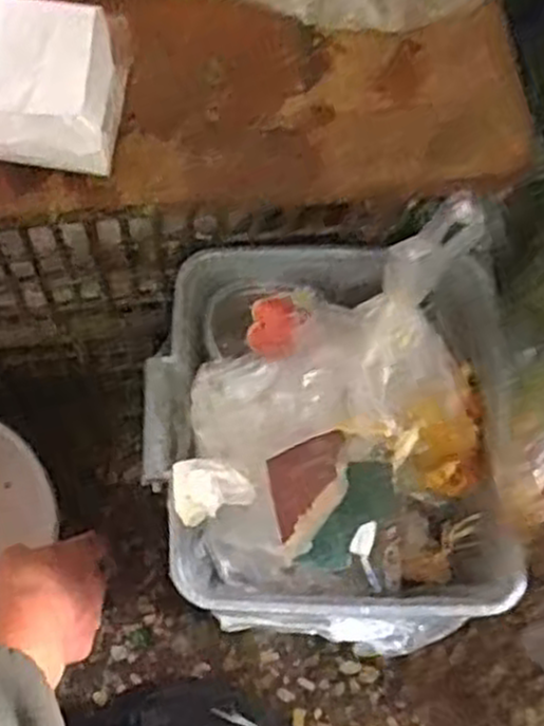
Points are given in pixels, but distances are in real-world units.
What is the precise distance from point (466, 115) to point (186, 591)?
12.67 inches

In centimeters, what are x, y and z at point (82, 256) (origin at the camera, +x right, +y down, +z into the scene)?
(-14.0, -7.8, 61.2)

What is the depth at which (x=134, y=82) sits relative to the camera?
1.586ft

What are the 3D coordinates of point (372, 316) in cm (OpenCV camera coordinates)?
(6.0, -2.8, 54.2)

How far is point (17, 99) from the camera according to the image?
39.0cm

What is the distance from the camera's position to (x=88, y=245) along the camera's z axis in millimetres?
600

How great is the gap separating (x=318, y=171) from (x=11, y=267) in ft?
0.84

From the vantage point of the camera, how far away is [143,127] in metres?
0.47

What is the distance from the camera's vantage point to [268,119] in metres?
0.48

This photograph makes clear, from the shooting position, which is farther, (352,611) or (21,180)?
(352,611)

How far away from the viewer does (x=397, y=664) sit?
0.83 meters

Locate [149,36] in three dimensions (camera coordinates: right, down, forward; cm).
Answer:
(-7.2, -18.7, 49.1)

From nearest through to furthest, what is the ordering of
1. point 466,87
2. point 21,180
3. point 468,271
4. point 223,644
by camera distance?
point 21,180 → point 466,87 → point 468,271 → point 223,644

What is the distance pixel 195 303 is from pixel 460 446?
0.694 ft

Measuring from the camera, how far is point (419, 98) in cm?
49.8

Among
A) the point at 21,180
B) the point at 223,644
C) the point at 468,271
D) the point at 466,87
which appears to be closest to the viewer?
the point at 21,180

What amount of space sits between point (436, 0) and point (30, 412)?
1.878ft

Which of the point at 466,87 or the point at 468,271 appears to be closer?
the point at 466,87

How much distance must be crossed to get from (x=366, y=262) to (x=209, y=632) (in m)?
0.41

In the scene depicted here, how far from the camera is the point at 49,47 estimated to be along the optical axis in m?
0.39

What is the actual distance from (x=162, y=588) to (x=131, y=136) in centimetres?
51.2

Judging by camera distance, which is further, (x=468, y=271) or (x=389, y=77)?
(x=468, y=271)

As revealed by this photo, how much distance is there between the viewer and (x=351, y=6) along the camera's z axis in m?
0.51
